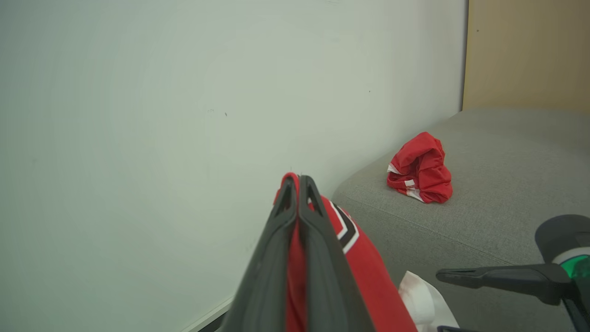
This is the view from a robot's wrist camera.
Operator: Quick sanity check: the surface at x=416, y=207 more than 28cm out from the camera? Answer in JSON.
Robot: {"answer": true}
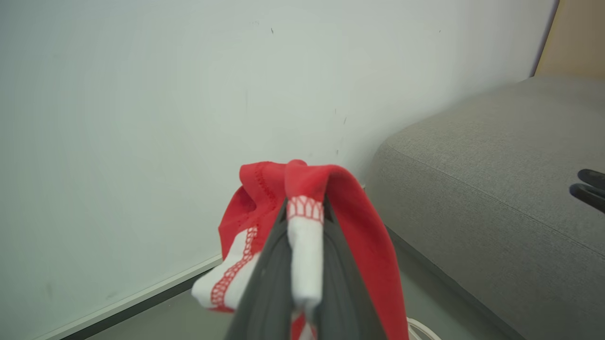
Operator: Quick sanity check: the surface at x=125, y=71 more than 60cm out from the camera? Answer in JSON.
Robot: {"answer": false}
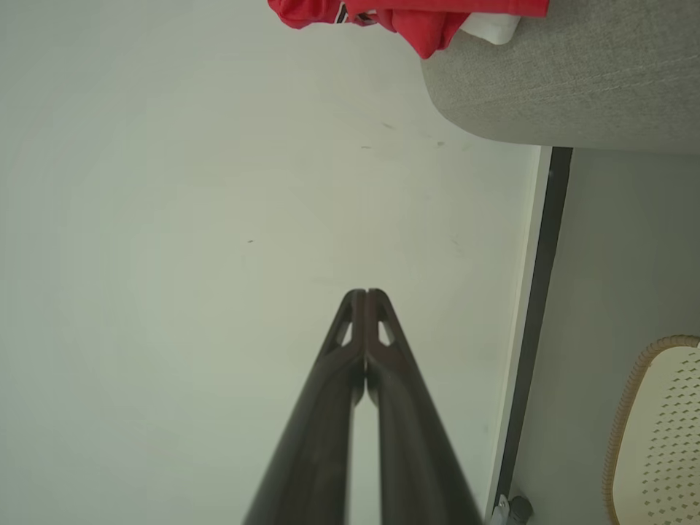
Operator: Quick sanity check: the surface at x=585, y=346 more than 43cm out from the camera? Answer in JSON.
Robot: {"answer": true}
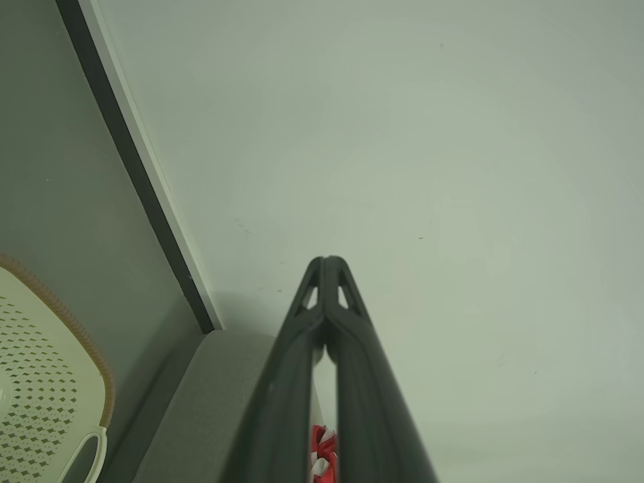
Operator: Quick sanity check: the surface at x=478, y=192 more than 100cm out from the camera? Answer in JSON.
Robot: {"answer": false}
